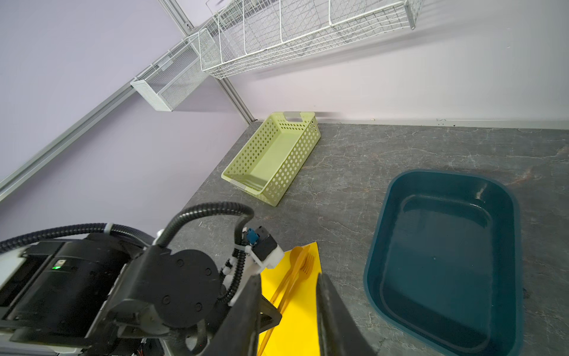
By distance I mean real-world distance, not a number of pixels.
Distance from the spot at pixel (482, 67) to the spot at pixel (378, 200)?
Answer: It comes to 31.3 centimeters.
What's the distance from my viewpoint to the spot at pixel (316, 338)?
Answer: Approximately 34.1 centimeters.
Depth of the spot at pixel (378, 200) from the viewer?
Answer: That's 43.7 centimeters.
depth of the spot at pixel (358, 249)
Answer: Around 39.5 centimeters.
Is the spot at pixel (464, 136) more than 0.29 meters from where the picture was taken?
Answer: yep
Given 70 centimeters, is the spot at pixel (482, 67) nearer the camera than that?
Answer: yep
